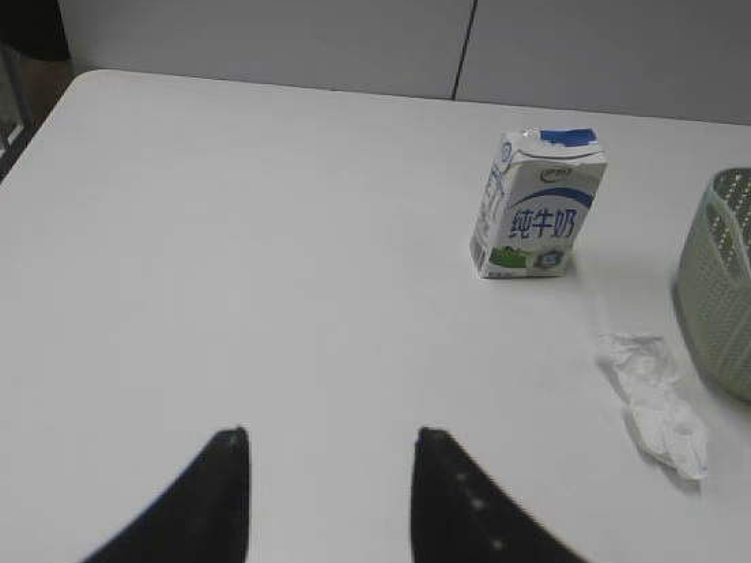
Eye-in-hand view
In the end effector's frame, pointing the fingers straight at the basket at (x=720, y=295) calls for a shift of 24.9 cm to the right and 7.2 cm down.
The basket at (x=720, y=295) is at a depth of 42.5 cm.
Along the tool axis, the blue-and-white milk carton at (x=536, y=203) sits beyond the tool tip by 36.3 cm.
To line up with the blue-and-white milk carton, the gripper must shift right.
